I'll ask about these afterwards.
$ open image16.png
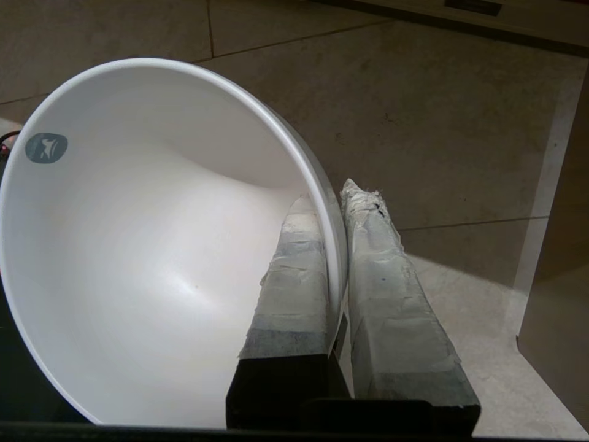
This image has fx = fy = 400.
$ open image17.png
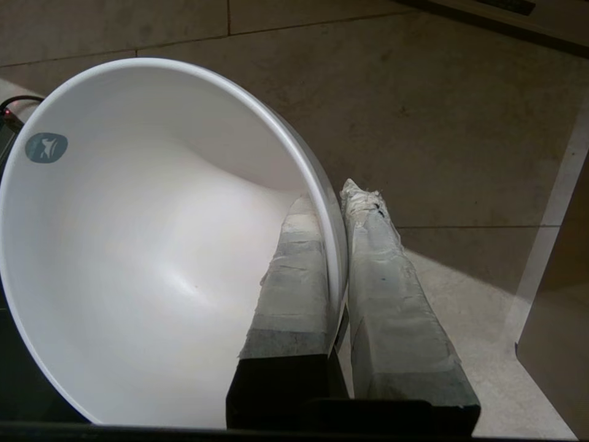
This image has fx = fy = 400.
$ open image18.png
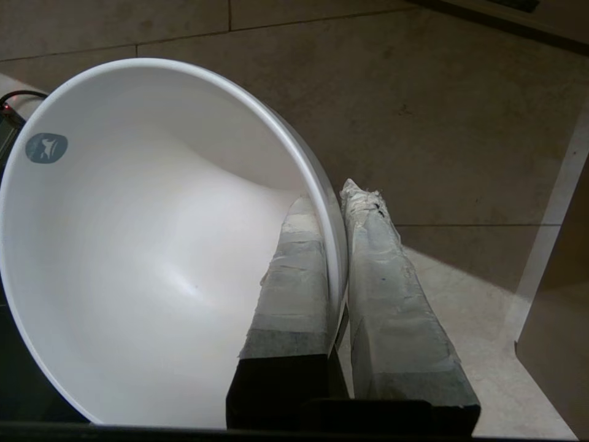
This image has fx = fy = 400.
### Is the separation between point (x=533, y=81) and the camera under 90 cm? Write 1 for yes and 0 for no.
1

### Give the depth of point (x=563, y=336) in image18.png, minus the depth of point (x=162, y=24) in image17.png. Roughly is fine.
-30 cm.

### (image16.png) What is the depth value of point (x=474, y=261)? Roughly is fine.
60 cm.

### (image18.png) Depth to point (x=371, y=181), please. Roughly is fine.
63 cm.

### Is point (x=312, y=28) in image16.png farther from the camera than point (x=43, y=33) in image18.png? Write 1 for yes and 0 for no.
0

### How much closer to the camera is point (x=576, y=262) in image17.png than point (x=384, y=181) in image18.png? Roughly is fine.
18 cm.

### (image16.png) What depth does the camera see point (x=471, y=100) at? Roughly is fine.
60 cm.

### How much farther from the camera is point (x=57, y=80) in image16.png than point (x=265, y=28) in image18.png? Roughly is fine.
13 cm.

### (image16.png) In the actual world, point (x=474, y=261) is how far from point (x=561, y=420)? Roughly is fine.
27 cm.

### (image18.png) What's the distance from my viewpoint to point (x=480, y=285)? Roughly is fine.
60 cm.

